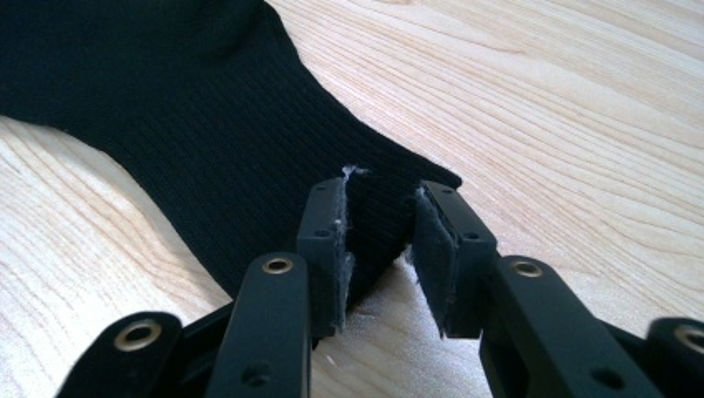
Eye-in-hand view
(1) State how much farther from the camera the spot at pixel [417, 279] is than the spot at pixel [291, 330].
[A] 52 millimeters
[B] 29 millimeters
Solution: A
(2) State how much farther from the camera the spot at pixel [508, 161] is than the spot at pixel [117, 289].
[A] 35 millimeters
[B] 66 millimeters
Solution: A
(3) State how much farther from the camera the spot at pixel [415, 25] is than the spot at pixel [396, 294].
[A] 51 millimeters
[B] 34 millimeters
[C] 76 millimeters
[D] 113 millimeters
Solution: C
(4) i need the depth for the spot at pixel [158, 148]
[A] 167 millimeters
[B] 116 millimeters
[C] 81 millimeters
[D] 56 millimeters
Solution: B
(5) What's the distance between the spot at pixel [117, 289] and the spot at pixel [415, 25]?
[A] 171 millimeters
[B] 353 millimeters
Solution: A
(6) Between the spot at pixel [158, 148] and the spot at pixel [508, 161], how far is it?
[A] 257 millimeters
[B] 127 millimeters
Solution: B
